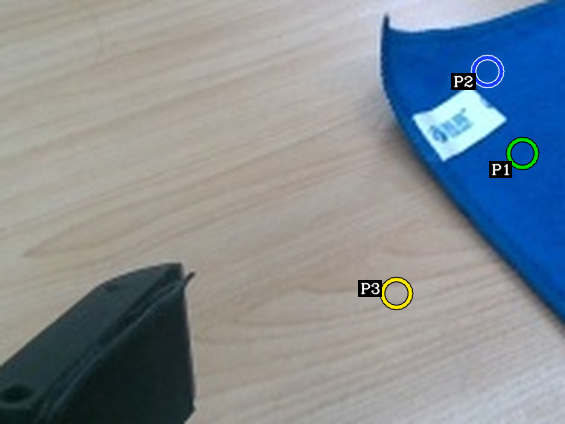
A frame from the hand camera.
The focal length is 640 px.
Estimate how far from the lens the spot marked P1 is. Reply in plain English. Looking through the camera, the spot marked P1 is about 8.7 inches away.
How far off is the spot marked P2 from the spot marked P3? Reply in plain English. The distance separating the spot marked P3 and the spot marked P2 is roughly 4.3 inches.
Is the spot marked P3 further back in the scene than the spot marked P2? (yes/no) no
